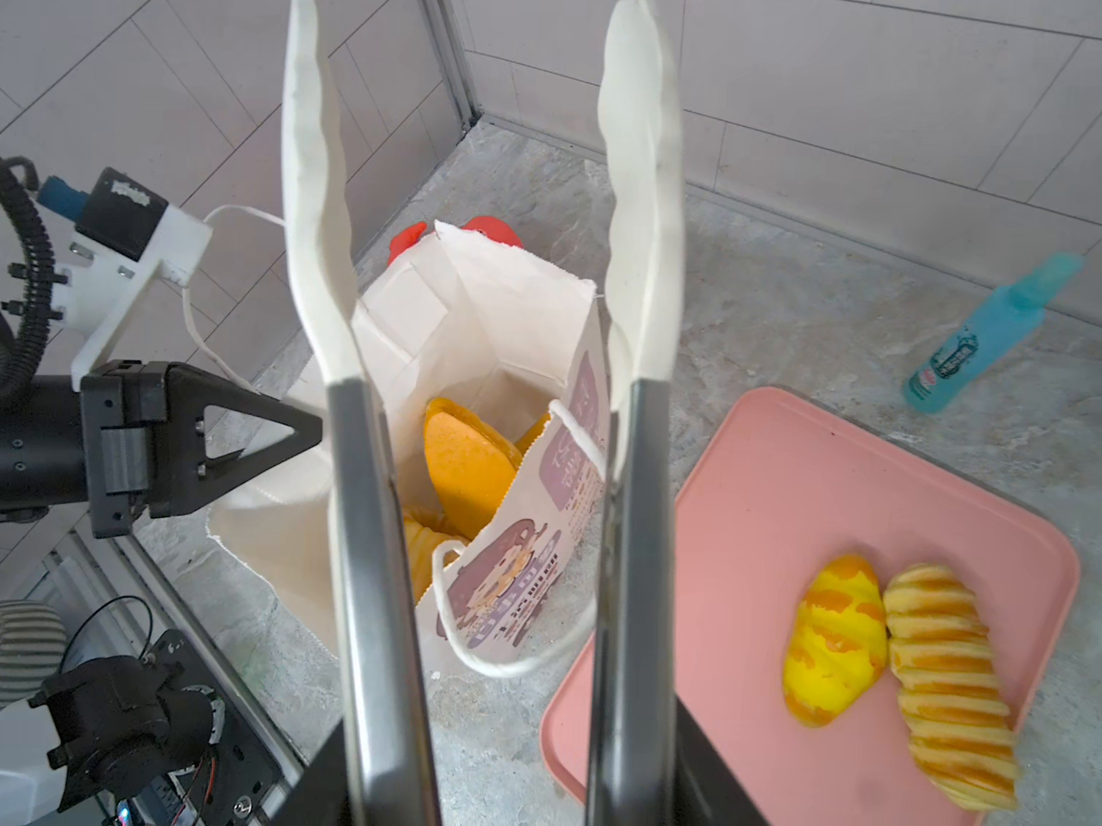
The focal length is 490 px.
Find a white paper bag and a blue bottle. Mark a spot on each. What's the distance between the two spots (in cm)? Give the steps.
White paper bag: at (505, 310), depth ≈ 34.6 cm
Blue bottle: at (978, 335), depth ≈ 36.3 cm
Difference across the image ≈ 34.9 cm
Depth difference = 36.3 - 34.6 = 1.7 cm
Total distance = √(difference across the image² + depth difference²) = √(34.9² + 1.7²) = 34.9 cm
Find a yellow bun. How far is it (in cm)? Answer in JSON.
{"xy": [834, 639], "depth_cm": 36.6}
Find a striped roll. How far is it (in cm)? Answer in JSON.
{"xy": [948, 678], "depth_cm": 33.3}
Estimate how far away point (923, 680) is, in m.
0.340
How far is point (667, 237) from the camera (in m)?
0.079
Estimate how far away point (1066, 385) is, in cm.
43.2
